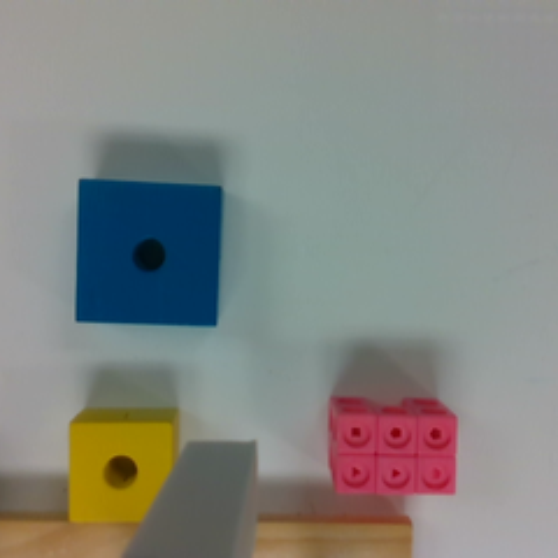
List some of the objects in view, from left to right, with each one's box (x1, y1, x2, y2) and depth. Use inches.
1. yellow cube block: [70, 409, 179, 523]; 14.6 in
2. blue cube block: [77, 179, 223, 326]; 14.3 in
3. pink plastic block: [330, 398, 379, 456]; 13.8 in
4. pink plastic block: [332, 453, 377, 493]; 13.8 in
5. pink plastic block: [377, 456, 416, 495]; 13.8 in
6. pink plastic block: [377, 407, 419, 456]; 13.8 in
7. pink plastic block: [402, 398, 458, 456]; 13.9 in
8. pink plastic block: [416, 456, 456, 495]; 13.9 in

